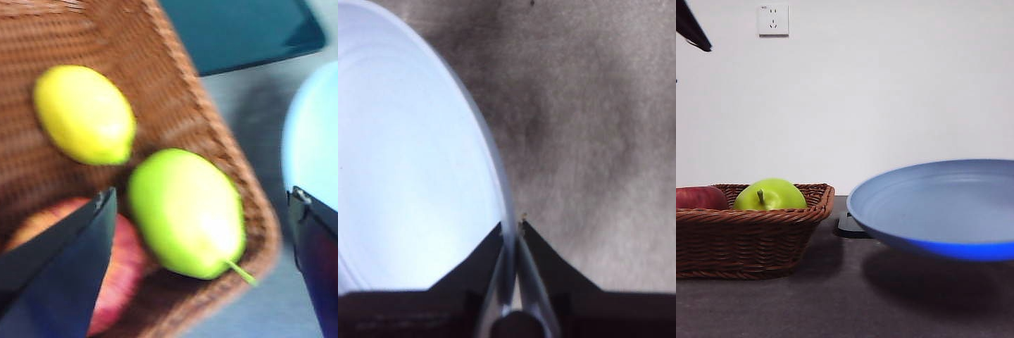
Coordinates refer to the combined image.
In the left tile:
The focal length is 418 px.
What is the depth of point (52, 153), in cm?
30.8
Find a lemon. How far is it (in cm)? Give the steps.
Pixel: (84, 114)
Edges: (43, 73), (128, 158)
Size in pixels = √((128 - 43)² + (158 - 73)²) = 120 px
Physical size ≈ 8.3 cm
Depth = focal length × physical size / size in pixels = 418 × 8.3 / 120 = 28.9 cm
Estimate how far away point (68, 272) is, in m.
0.09
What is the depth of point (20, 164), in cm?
29.4
